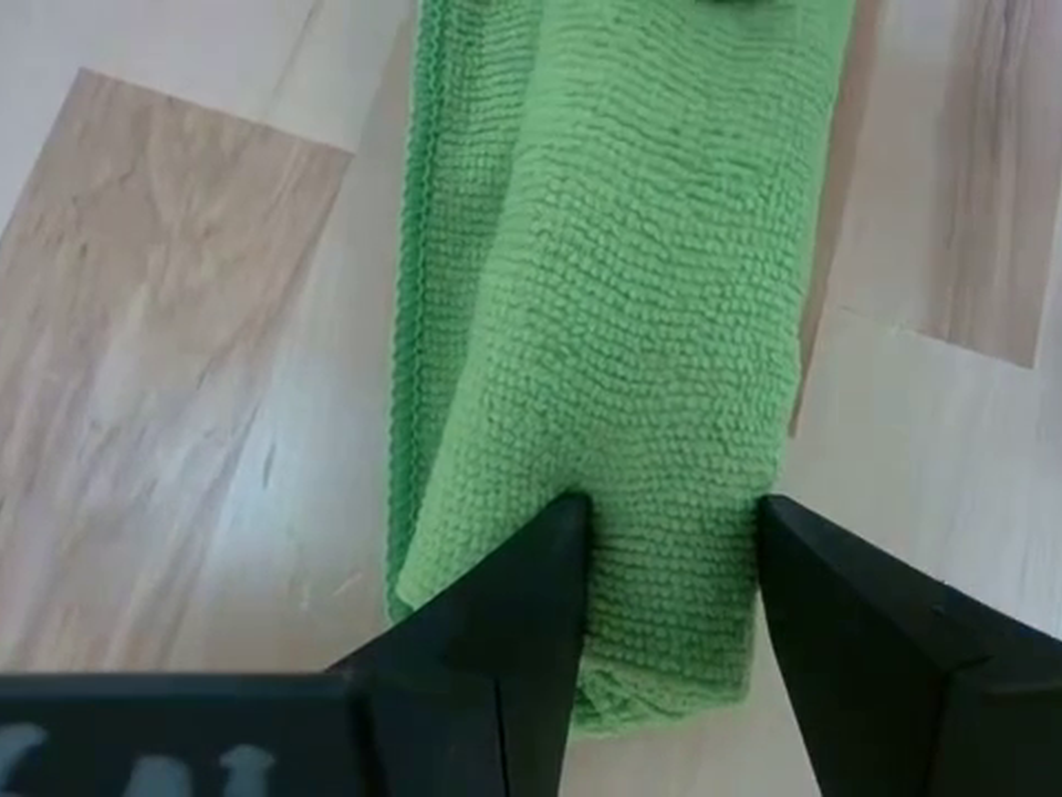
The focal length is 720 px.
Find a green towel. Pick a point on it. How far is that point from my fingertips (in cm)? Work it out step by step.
Where the fingertips would meet: pixel (663, 532), depth: about 11.0 cm
Green towel: pixel (618, 140), depth: about 10.6 cm
Ahead = object depth - fingertip depth = 10.6 - 11.0 = -0.4 cm
Right of the fingertips: about -0.7 cm
Down from the fingertips: about -5.8 cm
Straight-line distance = sqrt(ahead^2 + right^2 + down^2) = sqrt((-0.4)^2 + (-0.7)^2 + (-5.8)^2) = 5.9 cm
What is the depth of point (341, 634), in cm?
10.9
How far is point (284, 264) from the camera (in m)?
0.114
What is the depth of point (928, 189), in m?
0.131
